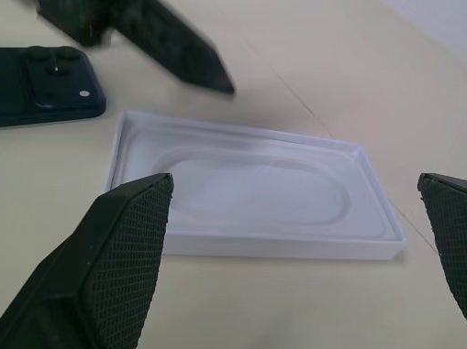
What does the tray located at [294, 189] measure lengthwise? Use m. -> 0.180 m, roughly.
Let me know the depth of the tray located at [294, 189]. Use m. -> About 0.242 m.
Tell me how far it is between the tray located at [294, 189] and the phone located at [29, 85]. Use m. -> Around 0.192 m.
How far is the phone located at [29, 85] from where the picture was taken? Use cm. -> The camera is 24.1 cm from the phone located at [29, 85].
